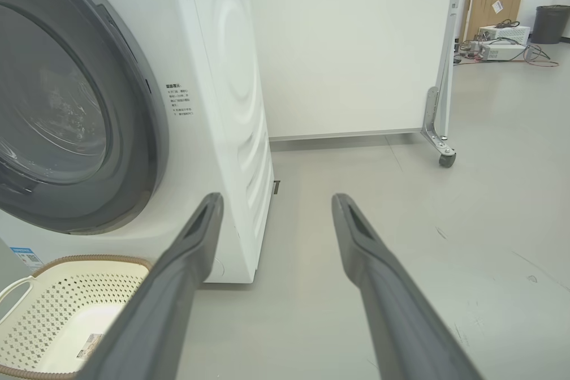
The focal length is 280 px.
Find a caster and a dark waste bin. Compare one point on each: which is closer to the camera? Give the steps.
Caster: at (446, 160), depth: about 94.3 cm
Dark waste bin: at (552, 14), depth: about 192.4 cm
Comparison: 94.3 < 192.4
Answer: caster
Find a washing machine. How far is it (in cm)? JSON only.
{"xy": [84, 107], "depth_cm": 47.0}
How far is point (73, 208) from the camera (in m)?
0.50
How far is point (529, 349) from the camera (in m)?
0.47
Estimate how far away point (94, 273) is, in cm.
61.6
